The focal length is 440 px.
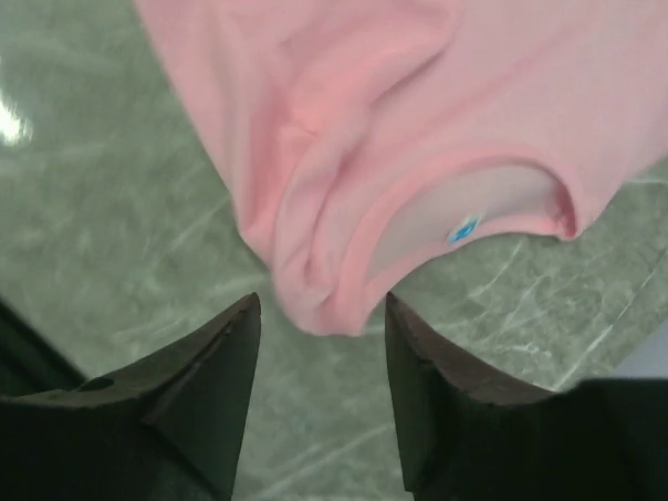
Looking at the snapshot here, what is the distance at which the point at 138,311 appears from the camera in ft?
0.80

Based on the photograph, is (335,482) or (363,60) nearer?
(363,60)

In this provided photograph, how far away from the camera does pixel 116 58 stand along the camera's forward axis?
217mm

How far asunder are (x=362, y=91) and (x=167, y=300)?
6.29 inches

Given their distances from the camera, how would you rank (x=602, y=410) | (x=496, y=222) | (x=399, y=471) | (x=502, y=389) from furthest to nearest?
(x=399, y=471) > (x=496, y=222) > (x=502, y=389) > (x=602, y=410)

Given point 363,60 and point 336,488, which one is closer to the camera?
point 363,60

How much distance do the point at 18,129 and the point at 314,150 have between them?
144mm

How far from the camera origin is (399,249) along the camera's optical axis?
0.26m

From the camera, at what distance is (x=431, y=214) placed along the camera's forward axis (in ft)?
0.84

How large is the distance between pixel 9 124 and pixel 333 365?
0.22 meters

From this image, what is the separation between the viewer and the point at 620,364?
0.38m

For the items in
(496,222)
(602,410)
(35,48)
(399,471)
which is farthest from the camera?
(399,471)

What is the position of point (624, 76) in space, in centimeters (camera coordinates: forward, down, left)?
(30.4, -12.3, -20.6)

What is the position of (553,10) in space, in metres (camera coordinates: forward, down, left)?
(0.282, -0.158, -0.144)

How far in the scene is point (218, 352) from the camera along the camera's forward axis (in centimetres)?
9.7

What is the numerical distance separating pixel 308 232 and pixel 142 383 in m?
0.16

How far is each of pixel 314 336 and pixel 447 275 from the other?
3.97 inches

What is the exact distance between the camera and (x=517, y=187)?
27.2 cm

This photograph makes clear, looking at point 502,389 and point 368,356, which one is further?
point 368,356

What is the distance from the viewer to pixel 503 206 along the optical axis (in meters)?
0.28

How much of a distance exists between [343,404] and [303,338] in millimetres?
58

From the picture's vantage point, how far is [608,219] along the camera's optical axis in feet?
1.11

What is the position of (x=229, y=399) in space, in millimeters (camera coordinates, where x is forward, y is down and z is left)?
(107, 37, 26)
